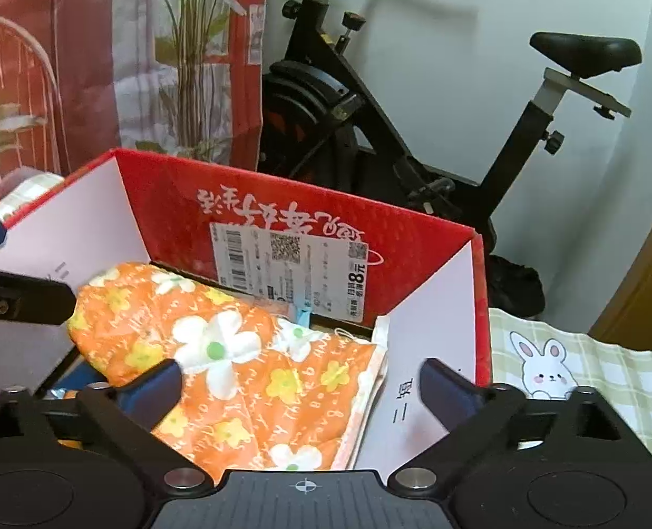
Please report how much more distance separates the camera from the spot at (235, 70) than from the spot at (221, 216).
=> 0.485 m.
In this picture, how far from the camera is the spot at (404, 81)?
=> 1.066 m.
please estimate depth for the spot at (578, 274)
=> 0.877 m.
which one is more distant the spot at (64, 26) or the spot at (105, 135)
=> The spot at (105, 135).
Compute the norm of the vector from the spot at (578, 274) to the spot at (404, 81).
=> 0.732 m.
